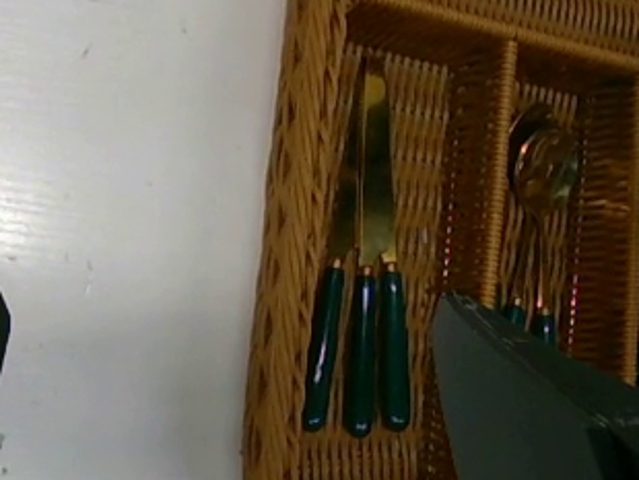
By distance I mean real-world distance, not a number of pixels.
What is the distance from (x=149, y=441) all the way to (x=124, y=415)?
18 millimetres

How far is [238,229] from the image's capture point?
1.316 feet

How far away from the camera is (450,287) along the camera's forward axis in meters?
0.42

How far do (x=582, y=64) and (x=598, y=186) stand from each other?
0.225ft

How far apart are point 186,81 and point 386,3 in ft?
0.34

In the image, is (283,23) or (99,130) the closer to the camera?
(99,130)

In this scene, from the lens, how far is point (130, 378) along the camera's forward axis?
1.238 ft

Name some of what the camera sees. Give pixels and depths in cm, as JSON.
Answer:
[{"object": "tray", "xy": [297, 190], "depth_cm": 35.3}]

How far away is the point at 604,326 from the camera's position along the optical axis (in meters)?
0.44

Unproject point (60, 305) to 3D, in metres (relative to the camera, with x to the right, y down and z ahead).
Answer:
(-0.119, 0.030, 0.365)

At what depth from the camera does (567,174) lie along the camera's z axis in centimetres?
45.3

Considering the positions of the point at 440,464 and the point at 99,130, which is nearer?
the point at 99,130

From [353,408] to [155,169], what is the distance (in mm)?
153

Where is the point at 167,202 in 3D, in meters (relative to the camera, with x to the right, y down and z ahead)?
(-0.074, -0.018, 0.387)

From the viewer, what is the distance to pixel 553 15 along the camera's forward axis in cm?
47.6

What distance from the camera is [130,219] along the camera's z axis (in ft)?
1.25

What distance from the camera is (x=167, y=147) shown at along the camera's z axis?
0.39 m
